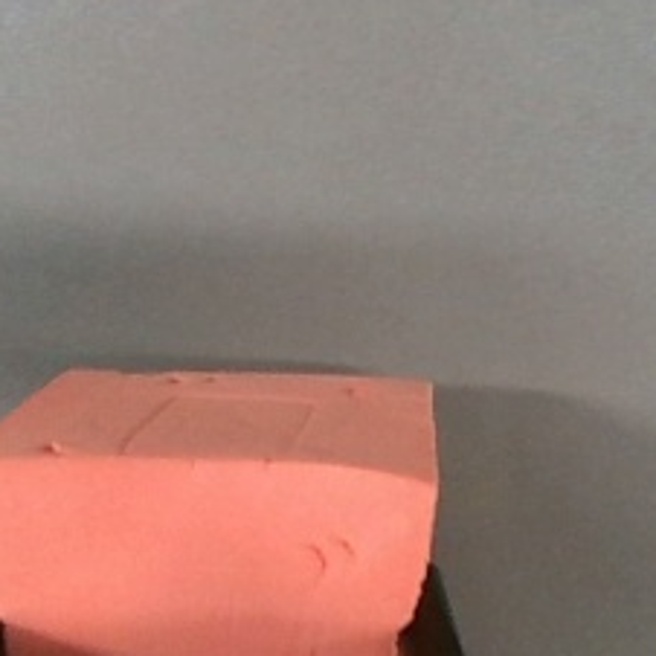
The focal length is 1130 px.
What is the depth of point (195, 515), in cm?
13.0
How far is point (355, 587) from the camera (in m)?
0.129
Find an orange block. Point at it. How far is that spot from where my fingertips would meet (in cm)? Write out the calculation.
Where the fingertips would meet: pixel (208, 616), depth ~ 16.4 cm
Orange block: pixel (195, 550), depth ~ 13.0 cm
Ahead = object depth - fingertip depth = 13.0 - 16.4 = -3.4 cm
Right of the fingertips ~ 0.1 cm
Down from the fingertips ~ -2.0 cm
Total distance = sqrt(ahead**2 + right**2 + down**2) = sqrt((-3.4)**2 + 0.1**2 + (-2.0)**2) = 3.9 cm
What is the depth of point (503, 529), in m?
0.217
